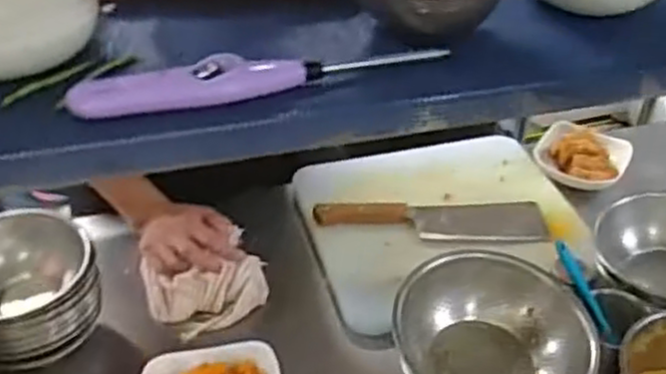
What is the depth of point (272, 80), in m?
0.551
